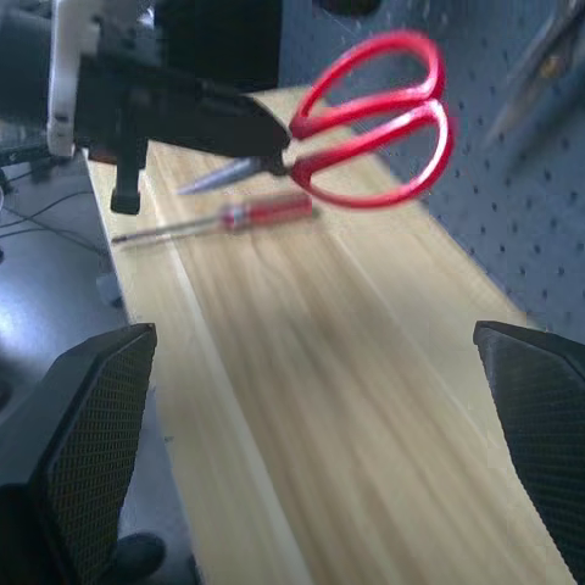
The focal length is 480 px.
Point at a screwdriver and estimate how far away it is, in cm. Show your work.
Pixel: (282, 207)
Endpoints: (113, 237), (311, 204)
Size in pixels = √((311 − 113)² + (237 − 204)²) = 201 px
Real size ≈ 18.8 cm
Distance from the camera = focal length × real size / size in pixels = 480 × 18.8 / 201 = 44.9 cm
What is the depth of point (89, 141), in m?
0.227
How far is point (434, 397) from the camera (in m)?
0.345
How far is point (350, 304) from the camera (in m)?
0.397
